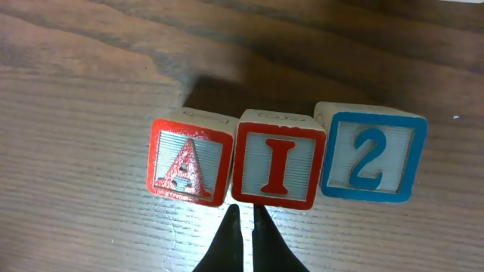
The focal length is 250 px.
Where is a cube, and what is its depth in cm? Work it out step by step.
Location: (192, 140)
Endpoints: (149, 149), (230, 162)
Span in the image = sqrt((230 - 149)^2 + (162 - 149)^2) = 82 px
Physical span ≈ 2.9 cm
Depth = focal length * physical span / span in the image = 250 * 2.9 / 82 = 8.8 cm
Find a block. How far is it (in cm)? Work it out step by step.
Location: (376, 133)
Endpoints: (326, 150), (420, 156)
Span in the image = sqrt((420 - 326)^2 + (156 - 150)^2) = 94 px
Physical span ≈ 3.0 cm
Depth = focal length * physical span / span in the image = 250 * 3.0 / 94 = 8.0 cm
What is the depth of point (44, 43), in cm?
11.3
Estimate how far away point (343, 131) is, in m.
0.079
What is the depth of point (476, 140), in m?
0.103
